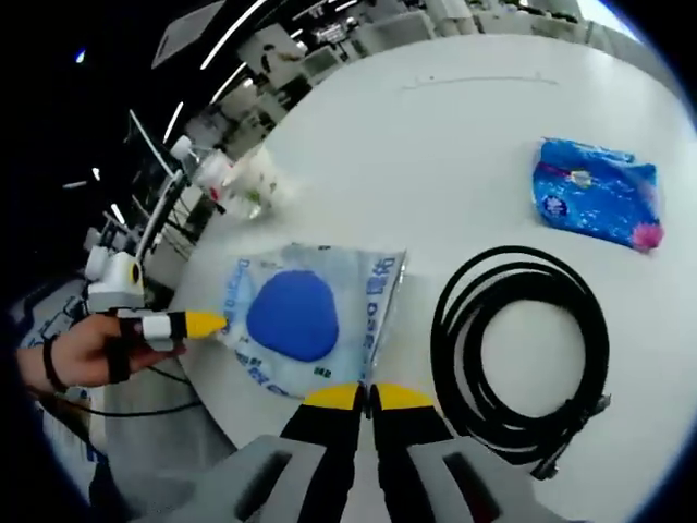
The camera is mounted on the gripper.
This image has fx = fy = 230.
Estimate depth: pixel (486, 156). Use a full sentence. Looking through the camera, pixel (486, 156) is about 16.9 cm away.
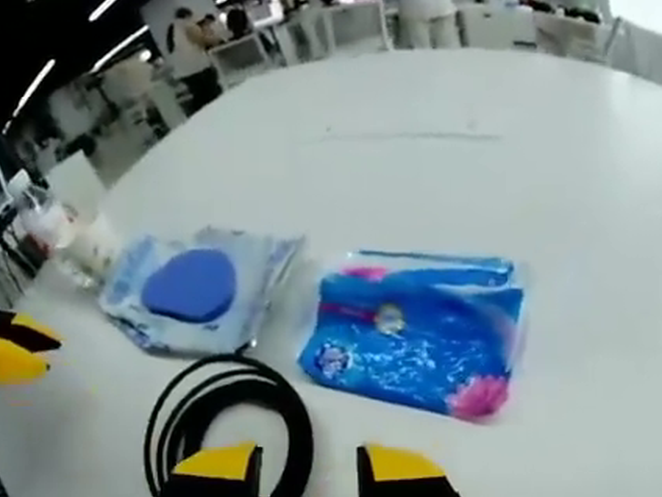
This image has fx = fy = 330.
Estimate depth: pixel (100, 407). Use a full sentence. Looking through the camera, pixel (100, 407) is about 20.4 cm away.
